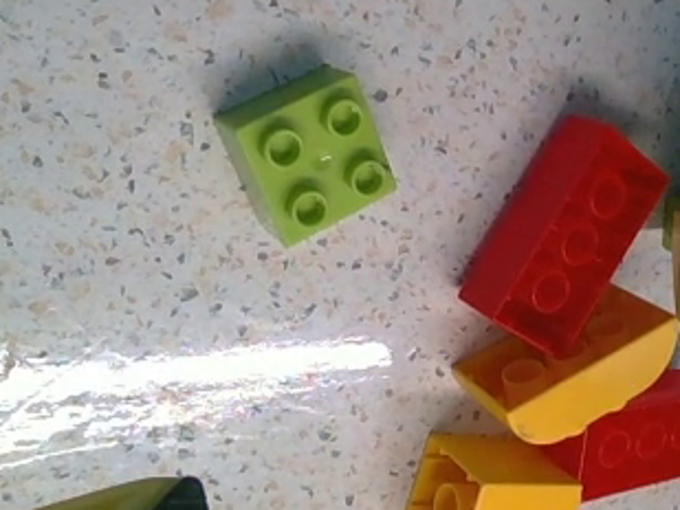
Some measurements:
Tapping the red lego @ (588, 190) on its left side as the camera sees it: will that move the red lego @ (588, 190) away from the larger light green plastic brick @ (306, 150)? yes
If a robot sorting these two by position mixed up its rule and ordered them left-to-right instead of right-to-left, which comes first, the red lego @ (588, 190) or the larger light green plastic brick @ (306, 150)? the larger light green plastic brick
